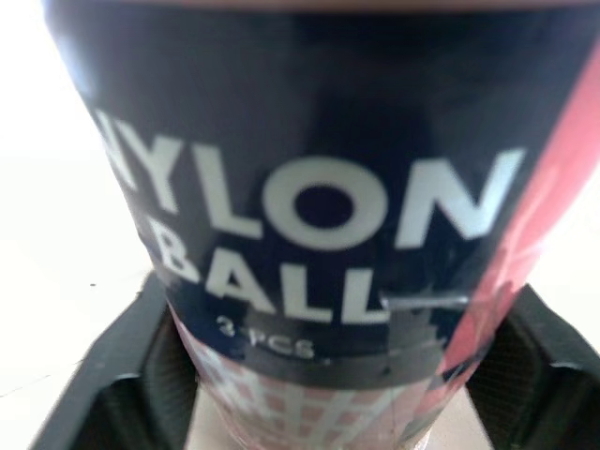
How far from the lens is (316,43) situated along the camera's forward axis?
3.1 cm

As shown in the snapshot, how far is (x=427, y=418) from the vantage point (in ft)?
0.219

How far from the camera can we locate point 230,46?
0.034m

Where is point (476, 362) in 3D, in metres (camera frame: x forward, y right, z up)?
(0.064, 0.031, -0.024)

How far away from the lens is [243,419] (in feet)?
0.219

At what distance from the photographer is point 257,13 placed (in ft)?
0.101

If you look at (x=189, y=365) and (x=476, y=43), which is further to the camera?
(x=189, y=365)

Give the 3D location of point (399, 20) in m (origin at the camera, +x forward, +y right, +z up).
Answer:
(0.030, 0.008, 0.017)

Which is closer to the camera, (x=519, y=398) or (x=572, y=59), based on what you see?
(x=572, y=59)

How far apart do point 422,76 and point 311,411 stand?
5.1 centimetres

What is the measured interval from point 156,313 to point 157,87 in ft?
0.138

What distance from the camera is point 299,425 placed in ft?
0.201

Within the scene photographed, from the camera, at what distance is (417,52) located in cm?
3.2

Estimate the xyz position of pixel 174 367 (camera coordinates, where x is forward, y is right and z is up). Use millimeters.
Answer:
(65, -22, -25)

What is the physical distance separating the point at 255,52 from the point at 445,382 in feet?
0.190

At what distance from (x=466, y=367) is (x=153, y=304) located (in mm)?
56

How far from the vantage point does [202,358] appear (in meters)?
0.062

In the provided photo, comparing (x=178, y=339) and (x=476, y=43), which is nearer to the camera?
(x=476, y=43)

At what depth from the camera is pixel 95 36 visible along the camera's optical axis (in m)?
0.038
